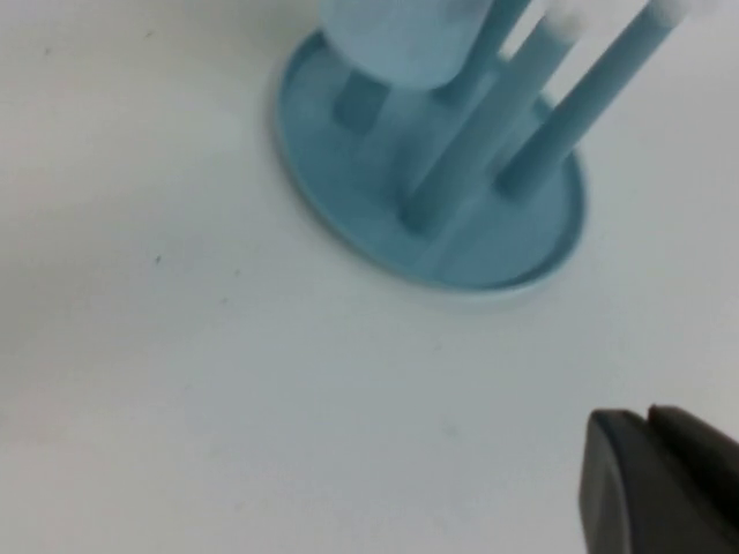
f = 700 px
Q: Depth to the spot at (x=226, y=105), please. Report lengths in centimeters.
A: Somewhere near 40.2 cm.
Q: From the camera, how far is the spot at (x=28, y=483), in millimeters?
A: Around 254 mm.
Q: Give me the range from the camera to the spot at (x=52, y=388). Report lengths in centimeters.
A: I'd estimate 27.9 cm.
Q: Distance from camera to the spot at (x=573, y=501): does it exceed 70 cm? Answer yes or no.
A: No.
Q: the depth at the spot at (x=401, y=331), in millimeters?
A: Estimated at 356 mm.
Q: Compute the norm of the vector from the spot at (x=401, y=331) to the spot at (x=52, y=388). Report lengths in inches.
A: 6.3 in
